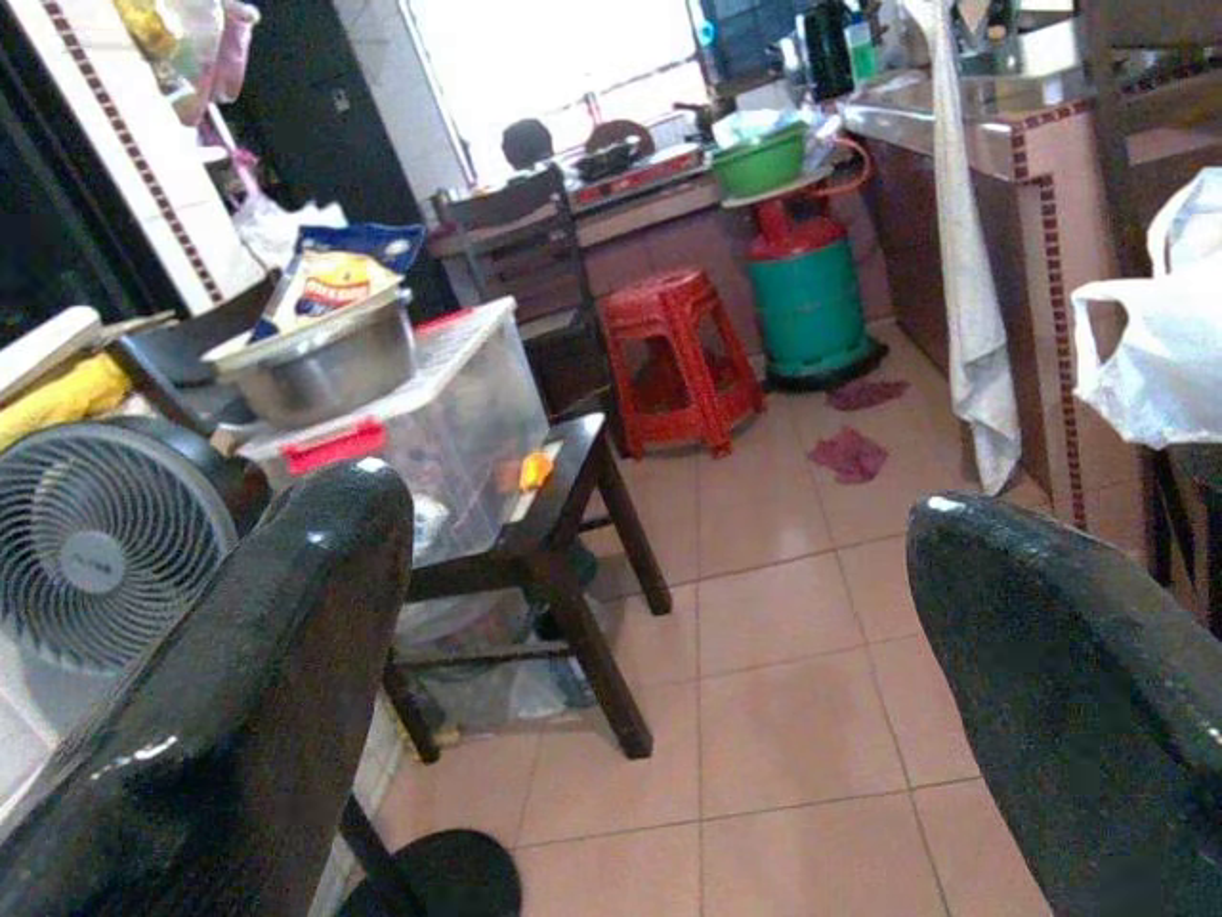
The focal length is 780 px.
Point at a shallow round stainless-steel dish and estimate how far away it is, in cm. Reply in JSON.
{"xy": [308, 377], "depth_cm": 90.1}
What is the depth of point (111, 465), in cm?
67.0
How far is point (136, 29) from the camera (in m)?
1.102
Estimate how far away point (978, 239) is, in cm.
116.8
